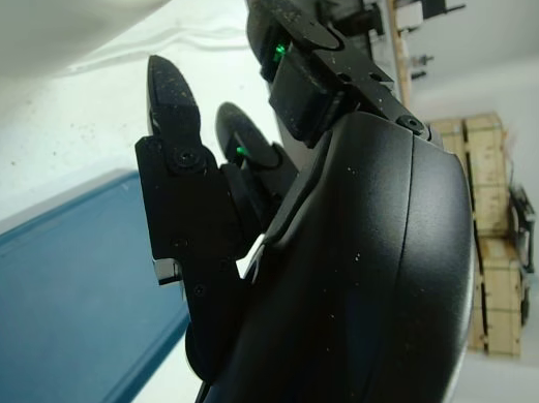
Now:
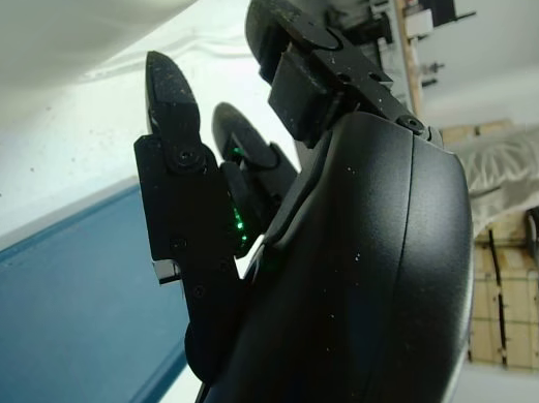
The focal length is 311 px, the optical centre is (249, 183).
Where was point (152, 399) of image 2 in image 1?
[136, 385]
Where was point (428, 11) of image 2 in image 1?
[419, 3]
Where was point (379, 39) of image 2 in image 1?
[370, 31]
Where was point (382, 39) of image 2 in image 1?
[373, 31]
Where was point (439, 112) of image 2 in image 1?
[427, 105]
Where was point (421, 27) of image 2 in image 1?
[411, 19]
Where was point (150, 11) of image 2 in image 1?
[120, 15]
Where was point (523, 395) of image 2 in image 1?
[504, 380]
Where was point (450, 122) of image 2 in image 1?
[438, 115]
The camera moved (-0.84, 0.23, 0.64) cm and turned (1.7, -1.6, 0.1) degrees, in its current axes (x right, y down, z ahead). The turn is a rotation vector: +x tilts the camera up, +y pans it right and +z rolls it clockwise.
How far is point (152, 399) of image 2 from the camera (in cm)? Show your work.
Match in image 1: (136, 385)
Lens distortion: small
Without the rotation = (136, 385) rotated by (-1.7, 1.6, -0.1) degrees = (144, 397)
Parallax in x = 144 − 152 = -8 px, too small to triangulate
Depth ≈ 25.0 cm
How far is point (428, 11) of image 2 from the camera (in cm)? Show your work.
Match in image 1: (419, 3)
Lens distortion: small
Without the rotation = (419, 3) rotated by (-1.7, 1.6, -0.1) degrees = (427, 12)
Parallax in x = 427 − 428 = -1 px, too small to triangulate
Depth ≈ 232.3 cm
